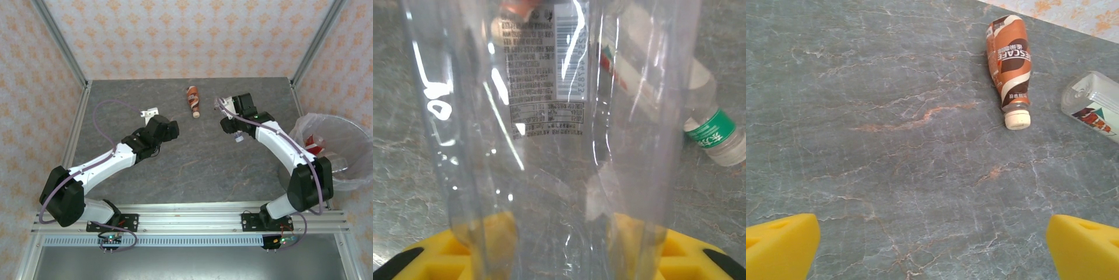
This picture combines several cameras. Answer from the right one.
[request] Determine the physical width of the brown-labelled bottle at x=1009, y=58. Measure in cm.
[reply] 5.4 cm
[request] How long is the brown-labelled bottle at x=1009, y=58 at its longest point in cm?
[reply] 16.9 cm
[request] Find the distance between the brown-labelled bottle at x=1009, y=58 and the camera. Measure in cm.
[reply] 31.3 cm
